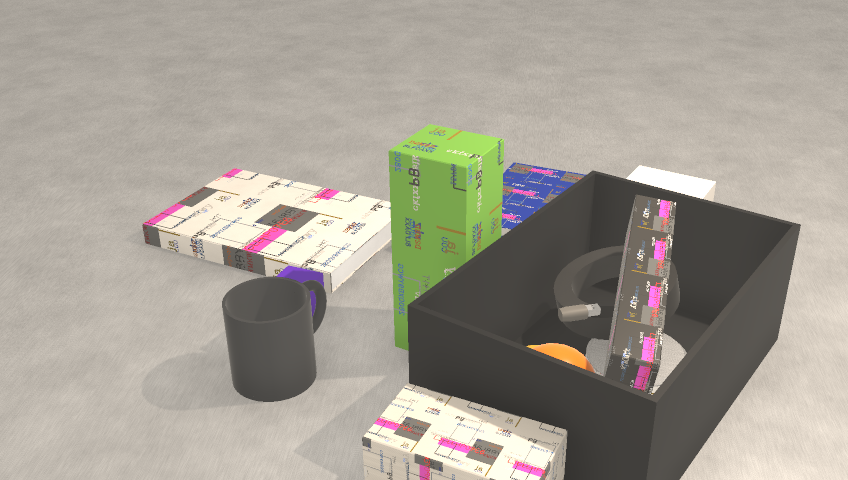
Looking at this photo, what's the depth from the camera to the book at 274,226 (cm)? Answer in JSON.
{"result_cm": 102.1}

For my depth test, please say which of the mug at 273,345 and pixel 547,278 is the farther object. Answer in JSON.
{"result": "pixel 547,278"}

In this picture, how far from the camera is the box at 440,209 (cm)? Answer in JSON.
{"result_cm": 76.4}

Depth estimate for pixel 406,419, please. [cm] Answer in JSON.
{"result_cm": 65.7}

